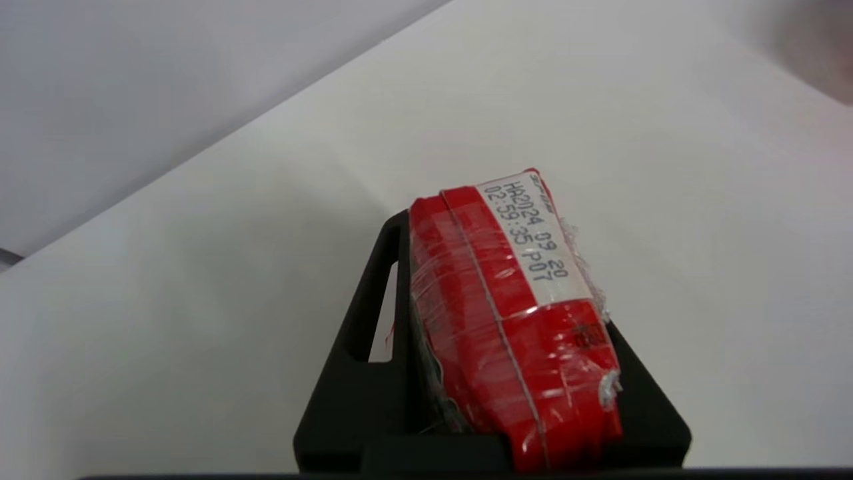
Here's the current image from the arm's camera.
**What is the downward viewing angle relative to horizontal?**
approximately 63°

